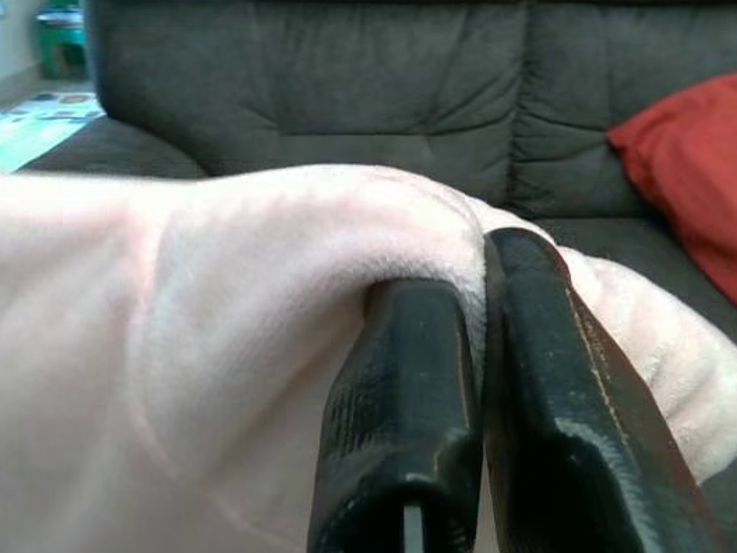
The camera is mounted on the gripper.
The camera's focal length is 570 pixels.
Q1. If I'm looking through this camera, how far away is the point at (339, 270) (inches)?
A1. Its depth is about 3 in.

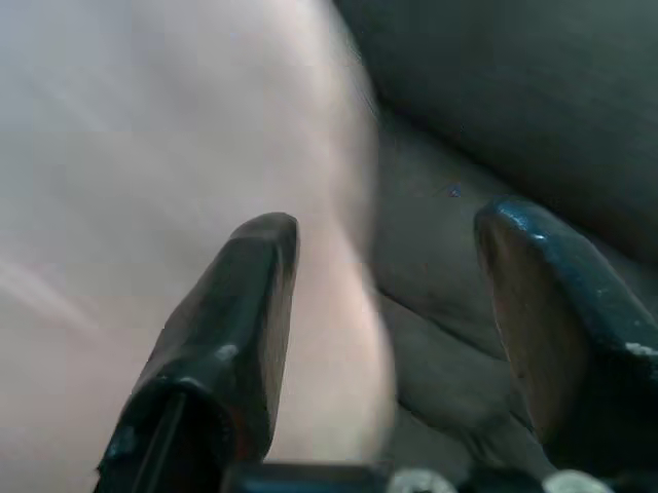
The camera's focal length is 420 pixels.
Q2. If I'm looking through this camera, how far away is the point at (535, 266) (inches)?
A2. Its depth is about 3 in.

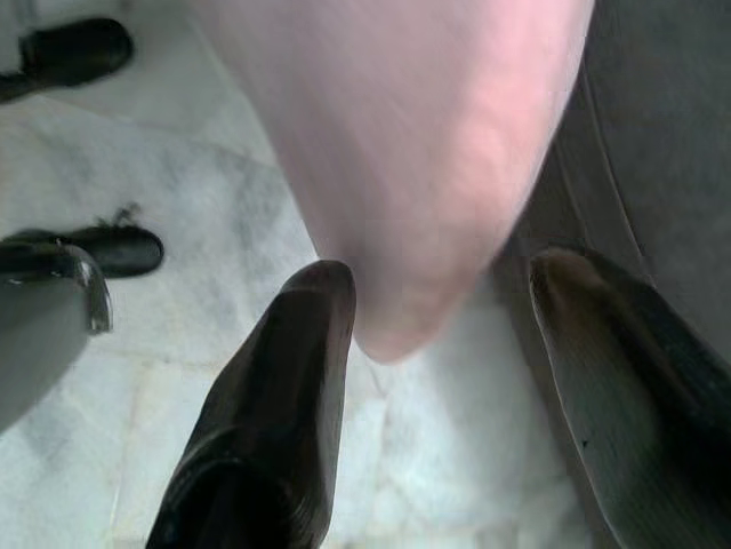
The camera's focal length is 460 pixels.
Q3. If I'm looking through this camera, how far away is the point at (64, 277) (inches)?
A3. Its depth is about 11 in.

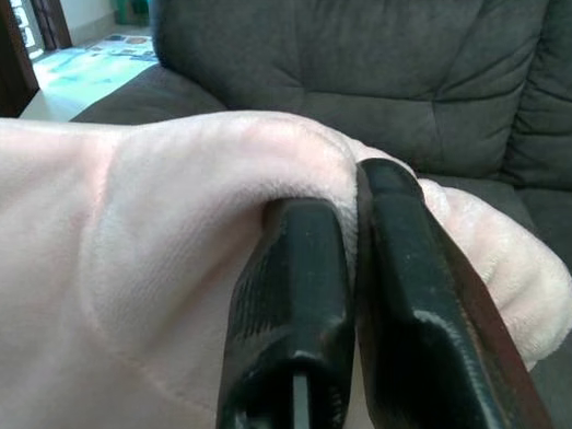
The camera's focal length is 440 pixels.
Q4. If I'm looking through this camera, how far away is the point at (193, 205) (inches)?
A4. Its depth is about 3 in.

